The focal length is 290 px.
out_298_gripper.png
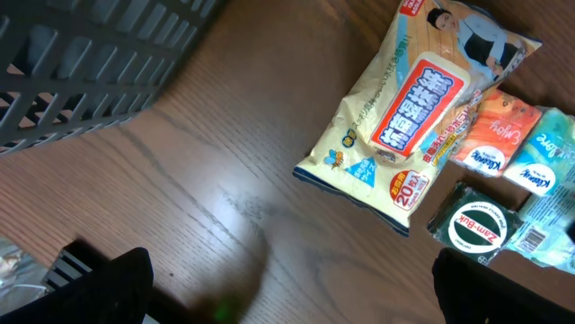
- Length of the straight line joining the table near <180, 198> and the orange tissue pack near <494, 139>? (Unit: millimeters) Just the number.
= 331
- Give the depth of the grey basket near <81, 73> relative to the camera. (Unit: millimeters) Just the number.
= 170
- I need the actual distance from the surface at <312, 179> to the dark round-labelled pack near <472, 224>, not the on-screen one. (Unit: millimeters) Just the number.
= 166
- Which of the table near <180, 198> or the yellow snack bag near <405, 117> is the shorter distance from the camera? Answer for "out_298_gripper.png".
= yellow snack bag
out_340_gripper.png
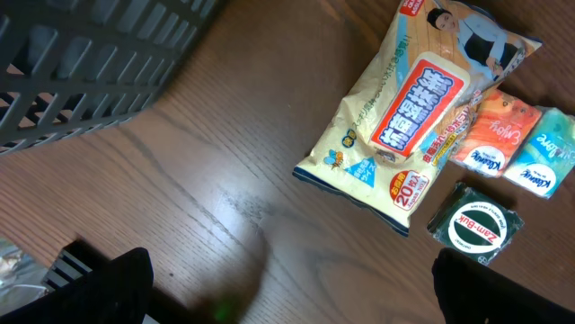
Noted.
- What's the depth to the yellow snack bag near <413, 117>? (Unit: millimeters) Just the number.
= 264
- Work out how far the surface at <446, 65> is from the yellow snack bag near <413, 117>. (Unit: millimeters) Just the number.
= 49
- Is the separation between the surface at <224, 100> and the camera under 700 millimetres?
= Yes
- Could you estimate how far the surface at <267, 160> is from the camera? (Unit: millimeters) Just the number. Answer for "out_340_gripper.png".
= 322
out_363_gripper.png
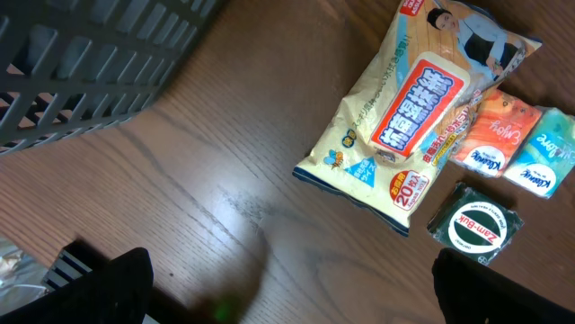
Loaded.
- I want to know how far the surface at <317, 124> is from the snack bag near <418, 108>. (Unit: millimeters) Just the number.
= 99
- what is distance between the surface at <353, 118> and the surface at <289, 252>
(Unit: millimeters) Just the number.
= 170
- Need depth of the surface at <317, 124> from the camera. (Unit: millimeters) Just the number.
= 310
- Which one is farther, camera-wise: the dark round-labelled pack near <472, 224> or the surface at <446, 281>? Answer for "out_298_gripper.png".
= dark round-labelled pack near <472, 224>
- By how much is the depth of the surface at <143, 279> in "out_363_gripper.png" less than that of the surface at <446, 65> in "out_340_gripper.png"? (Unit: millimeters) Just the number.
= 147
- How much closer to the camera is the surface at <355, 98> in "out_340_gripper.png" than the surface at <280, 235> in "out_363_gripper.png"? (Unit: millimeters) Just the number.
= 63
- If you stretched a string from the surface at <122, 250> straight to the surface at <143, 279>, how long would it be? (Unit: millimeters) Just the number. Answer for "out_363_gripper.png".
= 317
